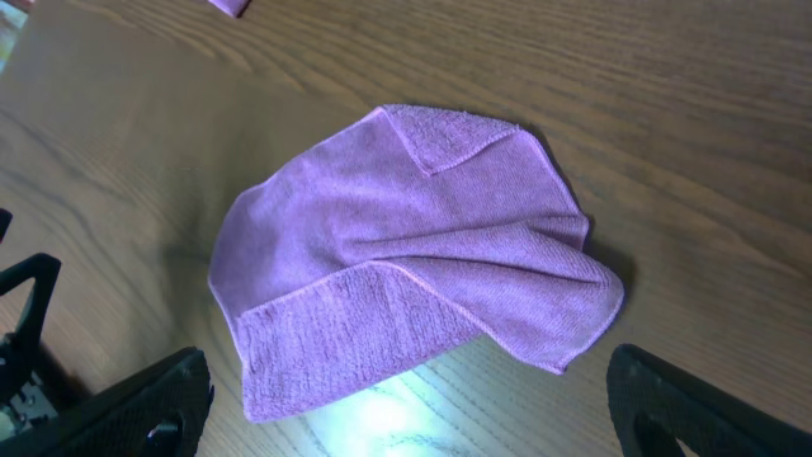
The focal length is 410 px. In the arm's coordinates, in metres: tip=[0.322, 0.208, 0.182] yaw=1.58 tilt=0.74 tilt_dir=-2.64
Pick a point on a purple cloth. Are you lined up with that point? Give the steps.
Purple cloth: at (399, 248)
Where the gripper would land if it went straight down: (520, 338)
Error right in the picture ≈ -0.085 m
Error up in the picture ≈ 0.064 m
Picture right, in the arm's axes = (cos(yaw), sin(yaw)) = (cos(1.58), sin(1.58)) = (-0.009, 1.000)
Picture up, in the arm's axes = (-sin(yaw), cos(yaw)) = (-1.000, -0.009)
Move = error right × picture right + error up × picture up = -0.085 × (-0.009, 1.000) + 0.064 × (-1.000, -0.009) = (-0.063, -0.086) m
Goal = tip + move = (0.322, 0.208) + (-0.063, -0.086) = (0.259, 0.122) m
Length of the move = √((-0.063)² + (-0.086)²) = 0.107 m
Lined up (within 0.02 m)? 0.107 ≥ 0.02, so no
